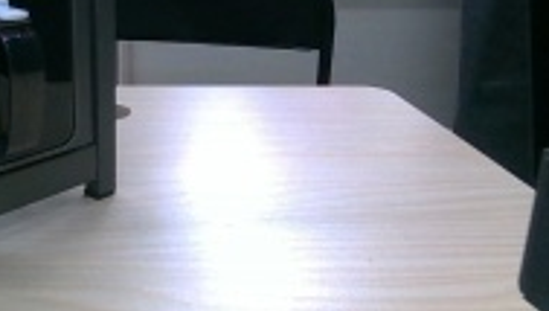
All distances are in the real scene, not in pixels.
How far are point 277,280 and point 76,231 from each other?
7.7 cm

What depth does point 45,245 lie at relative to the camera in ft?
0.70

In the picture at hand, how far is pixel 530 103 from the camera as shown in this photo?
1383 millimetres

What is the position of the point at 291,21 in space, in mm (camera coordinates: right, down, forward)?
(23, -202, 966)

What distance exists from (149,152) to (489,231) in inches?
6.32

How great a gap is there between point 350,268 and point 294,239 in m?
0.03

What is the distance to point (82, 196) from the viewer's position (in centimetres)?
25.8

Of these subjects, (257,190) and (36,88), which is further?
(257,190)

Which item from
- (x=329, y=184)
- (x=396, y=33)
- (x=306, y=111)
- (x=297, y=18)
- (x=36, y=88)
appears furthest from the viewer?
(x=396, y=33)

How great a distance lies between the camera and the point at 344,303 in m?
0.20

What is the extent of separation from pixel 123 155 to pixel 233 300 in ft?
0.47

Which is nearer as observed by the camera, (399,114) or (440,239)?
(440,239)

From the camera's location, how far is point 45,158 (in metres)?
0.22

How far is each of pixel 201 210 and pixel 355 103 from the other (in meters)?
0.23

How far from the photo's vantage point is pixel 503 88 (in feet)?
4.55

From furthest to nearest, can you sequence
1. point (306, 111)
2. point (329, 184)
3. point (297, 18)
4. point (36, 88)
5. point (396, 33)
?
point (396, 33)
point (297, 18)
point (306, 111)
point (329, 184)
point (36, 88)

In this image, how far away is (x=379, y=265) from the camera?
0.726 ft

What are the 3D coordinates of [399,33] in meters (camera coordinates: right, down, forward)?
(0.307, -0.311, 1.674)

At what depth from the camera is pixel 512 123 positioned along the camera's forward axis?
1399mm

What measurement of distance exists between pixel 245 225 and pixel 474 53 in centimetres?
124.8

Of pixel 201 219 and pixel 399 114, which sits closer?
pixel 201 219

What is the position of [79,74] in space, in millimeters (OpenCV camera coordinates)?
(-71, -30, 223)

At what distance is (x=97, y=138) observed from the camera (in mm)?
242
